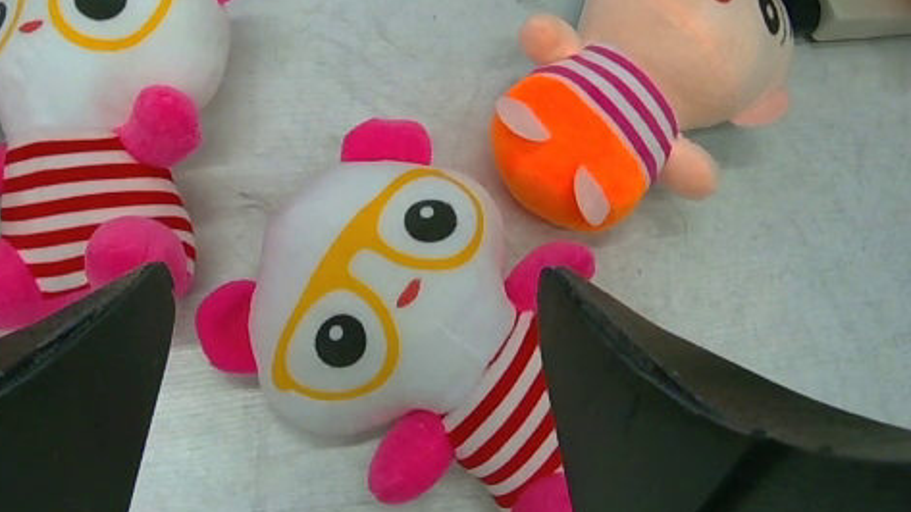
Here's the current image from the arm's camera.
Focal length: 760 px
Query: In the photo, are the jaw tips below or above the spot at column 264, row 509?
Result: Above
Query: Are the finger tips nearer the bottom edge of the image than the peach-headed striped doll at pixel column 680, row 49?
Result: Yes
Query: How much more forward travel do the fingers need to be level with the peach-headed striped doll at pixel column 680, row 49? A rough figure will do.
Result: Approximately 19 centimeters
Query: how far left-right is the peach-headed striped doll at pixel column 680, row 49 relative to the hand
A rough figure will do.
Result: Right 14 centimeters
